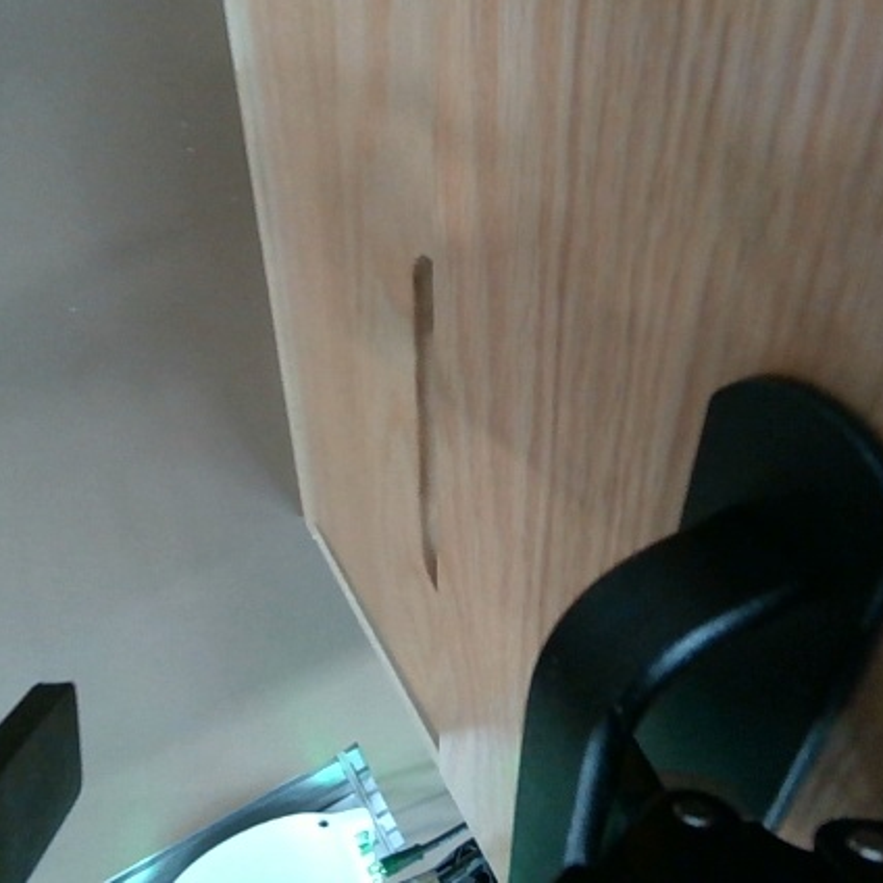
Estimate the vertical offset, in the gripper's own frame, from the end-effector axis to the handle at (738,590). Answer in cm.
Answer:
up 3.6 cm
How much left-right adjustment before the fingers are lined up with the handle at (738,590) (cm)?
Answer:
right 6.0 cm
